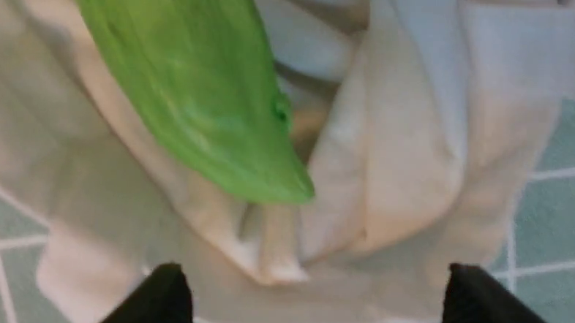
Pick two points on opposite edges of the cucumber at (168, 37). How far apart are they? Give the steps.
Physical span ≈ 4.1 cm
Edge pixels: (107, 64), (252, 2)
Apparent span = √((252 − 107)² + (64 − 2)²) = 158 px
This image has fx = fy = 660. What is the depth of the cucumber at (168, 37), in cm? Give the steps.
Distance from the camera = focal length × physical span ÷ apparent span = 660 × 4.1 ÷ 158 = 17.1 cm
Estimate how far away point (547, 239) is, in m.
0.266
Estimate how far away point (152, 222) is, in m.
0.195
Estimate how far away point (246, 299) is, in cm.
19.2
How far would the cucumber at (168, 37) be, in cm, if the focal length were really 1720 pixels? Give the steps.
Distance from the camera = focal length × physical span ÷ apparent span = 1720 × 4.1 ÷ 158 = 44.6 cm
